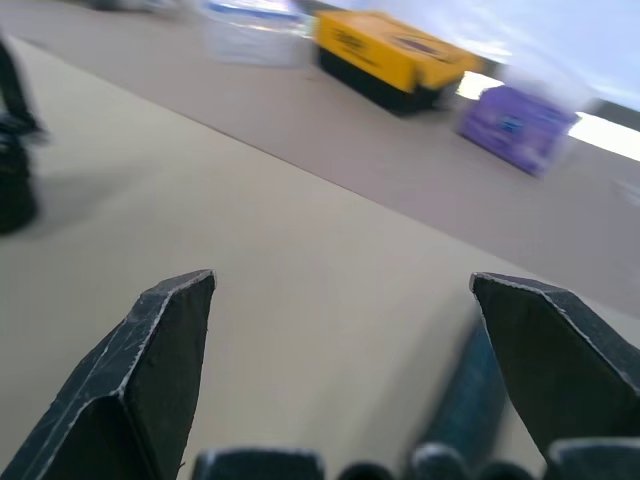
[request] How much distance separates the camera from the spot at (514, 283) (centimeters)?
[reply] 8 cm.
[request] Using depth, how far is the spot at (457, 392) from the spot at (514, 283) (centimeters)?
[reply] 14 cm.
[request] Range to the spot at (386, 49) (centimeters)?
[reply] 49 cm.
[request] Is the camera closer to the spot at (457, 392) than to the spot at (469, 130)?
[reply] Yep.
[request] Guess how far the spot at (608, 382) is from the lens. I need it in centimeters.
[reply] 6 cm.
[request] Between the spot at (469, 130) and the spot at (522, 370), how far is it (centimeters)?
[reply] 47 cm.
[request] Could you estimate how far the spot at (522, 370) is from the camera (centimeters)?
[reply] 8 cm.
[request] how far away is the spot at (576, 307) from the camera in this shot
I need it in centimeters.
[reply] 7 cm.
